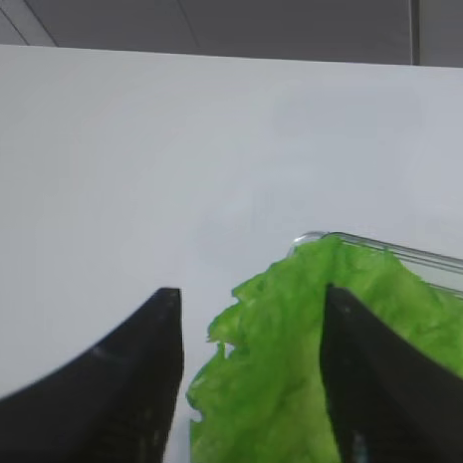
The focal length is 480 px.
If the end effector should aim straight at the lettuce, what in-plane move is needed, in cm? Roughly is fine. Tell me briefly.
Roughly 0 cm to the right and 3 cm down.
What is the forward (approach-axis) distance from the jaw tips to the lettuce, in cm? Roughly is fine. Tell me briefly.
1 cm along the approach axis.
